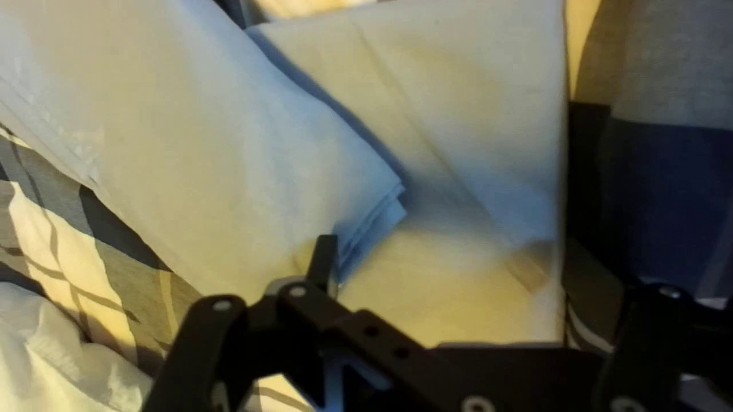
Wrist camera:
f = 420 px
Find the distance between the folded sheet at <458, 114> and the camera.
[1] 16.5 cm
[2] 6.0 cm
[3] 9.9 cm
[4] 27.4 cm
1
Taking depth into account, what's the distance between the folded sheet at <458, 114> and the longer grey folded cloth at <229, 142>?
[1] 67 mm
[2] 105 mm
2
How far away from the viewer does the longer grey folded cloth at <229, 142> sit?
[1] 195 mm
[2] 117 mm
1
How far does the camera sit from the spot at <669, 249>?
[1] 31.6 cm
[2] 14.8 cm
2
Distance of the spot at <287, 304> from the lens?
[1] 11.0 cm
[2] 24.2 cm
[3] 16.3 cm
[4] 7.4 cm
1
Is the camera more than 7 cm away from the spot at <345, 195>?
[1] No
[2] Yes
2
